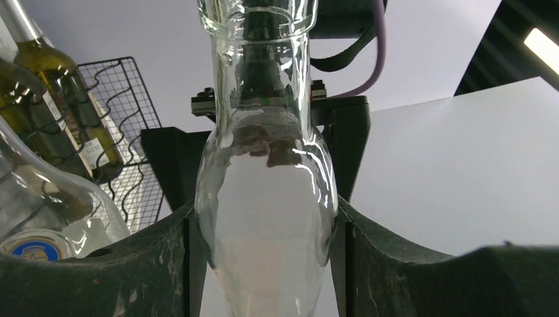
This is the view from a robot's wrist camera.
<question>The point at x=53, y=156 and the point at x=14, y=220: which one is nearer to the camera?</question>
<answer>the point at x=14, y=220</answer>
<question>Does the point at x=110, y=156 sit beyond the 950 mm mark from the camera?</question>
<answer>no</answer>
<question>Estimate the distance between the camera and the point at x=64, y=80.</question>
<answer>385 mm</answer>
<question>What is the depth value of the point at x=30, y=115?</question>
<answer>311 mm</answer>
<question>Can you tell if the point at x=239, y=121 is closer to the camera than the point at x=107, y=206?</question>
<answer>yes</answer>
